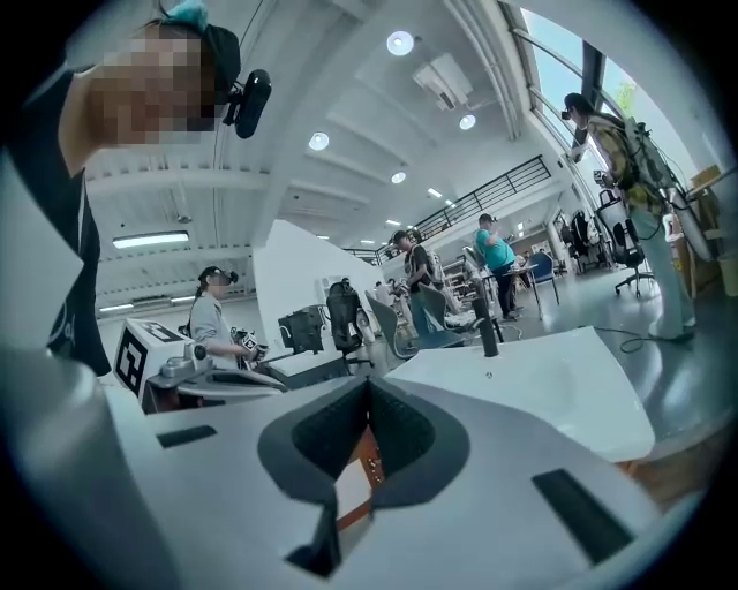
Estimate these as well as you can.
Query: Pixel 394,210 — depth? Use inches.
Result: 258.3
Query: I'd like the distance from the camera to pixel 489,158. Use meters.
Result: 3.875
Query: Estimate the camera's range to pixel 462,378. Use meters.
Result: 0.387
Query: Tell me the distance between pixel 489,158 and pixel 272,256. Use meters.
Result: 6.573
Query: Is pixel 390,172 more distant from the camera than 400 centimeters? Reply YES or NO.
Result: YES
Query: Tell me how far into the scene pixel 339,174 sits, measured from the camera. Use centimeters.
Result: 511.0
